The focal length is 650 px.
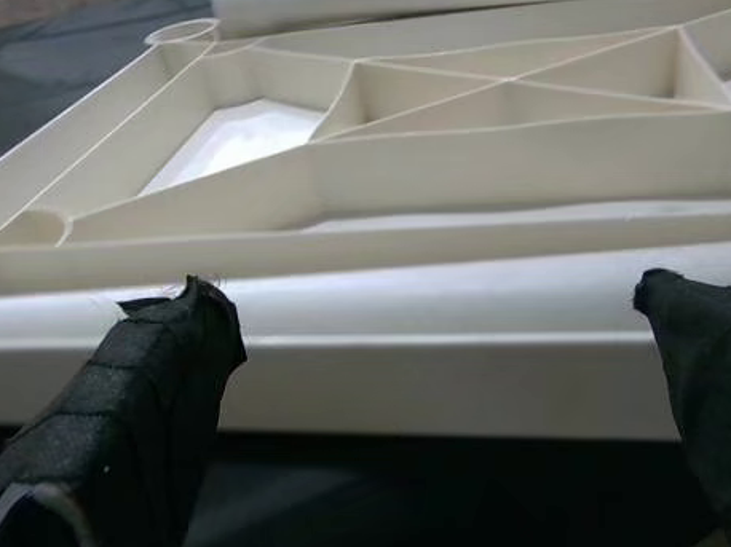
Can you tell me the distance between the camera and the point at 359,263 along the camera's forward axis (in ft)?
0.530

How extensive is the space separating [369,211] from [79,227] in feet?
0.312

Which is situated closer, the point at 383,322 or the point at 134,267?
the point at 383,322

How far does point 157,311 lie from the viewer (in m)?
0.087

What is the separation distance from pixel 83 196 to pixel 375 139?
127 millimetres

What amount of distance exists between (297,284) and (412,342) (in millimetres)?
35

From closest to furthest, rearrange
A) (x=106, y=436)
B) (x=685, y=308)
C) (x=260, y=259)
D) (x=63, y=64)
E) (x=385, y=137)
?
(x=106, y=436) < (x=685, y=308) < (x=260, y=259) < (x=385, y=137) < (x=63, y=64)

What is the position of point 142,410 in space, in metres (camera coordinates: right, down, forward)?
(-0.024, 0.015, 0.071)

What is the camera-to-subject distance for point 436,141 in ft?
0.701

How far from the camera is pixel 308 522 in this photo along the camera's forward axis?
147 mm

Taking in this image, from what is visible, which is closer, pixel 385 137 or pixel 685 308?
pixel 685 308

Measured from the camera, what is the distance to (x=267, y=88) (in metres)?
0.383

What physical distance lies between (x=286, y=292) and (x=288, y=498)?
4.7cm

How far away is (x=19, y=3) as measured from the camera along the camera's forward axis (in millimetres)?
1039

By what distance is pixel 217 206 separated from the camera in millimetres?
223

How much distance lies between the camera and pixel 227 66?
1.259 ft

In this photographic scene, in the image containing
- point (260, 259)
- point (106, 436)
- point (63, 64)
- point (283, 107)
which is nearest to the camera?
point (106, 436)

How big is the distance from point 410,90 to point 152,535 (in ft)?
0.853

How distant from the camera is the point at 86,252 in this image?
7.28 inches

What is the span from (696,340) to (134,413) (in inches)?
2.74

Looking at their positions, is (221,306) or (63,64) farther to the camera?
(63,64)

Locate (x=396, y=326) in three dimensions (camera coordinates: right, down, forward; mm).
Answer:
(6, 11, 133)

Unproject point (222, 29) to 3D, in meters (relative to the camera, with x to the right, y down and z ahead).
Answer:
(-0.090, -0.153, 0.407)
